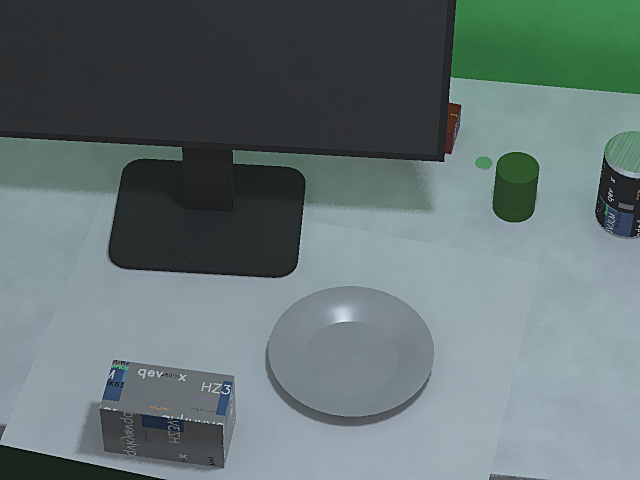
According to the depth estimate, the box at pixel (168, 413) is 2.3 metres from the camera.
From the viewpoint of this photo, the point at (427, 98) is 2.4 metres away.
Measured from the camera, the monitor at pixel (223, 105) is 2.4 metres away.
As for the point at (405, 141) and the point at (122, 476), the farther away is the point at (122, 476).
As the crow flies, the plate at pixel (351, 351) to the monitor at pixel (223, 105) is 0.3 metres.
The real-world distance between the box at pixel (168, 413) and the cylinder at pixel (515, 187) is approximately 0.5 metres.
